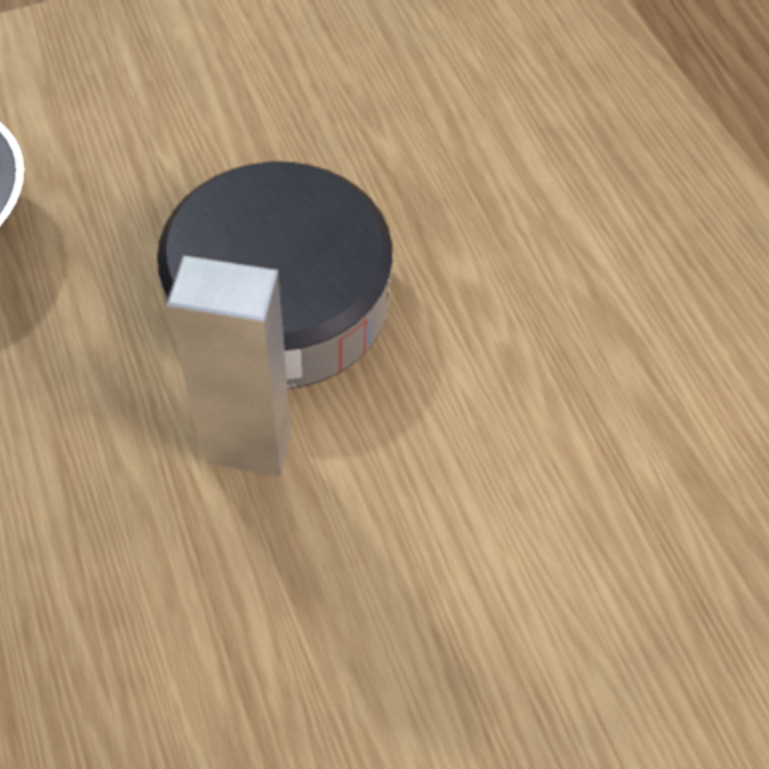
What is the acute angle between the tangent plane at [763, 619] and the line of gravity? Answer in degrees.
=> About 90 deg.
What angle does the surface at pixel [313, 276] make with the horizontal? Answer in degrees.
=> About 0 deg.
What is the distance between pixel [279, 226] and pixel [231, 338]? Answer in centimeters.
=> About 10 centimetres.
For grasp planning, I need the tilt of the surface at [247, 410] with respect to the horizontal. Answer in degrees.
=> About 90 deg.
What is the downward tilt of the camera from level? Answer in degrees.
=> About 60 deg.
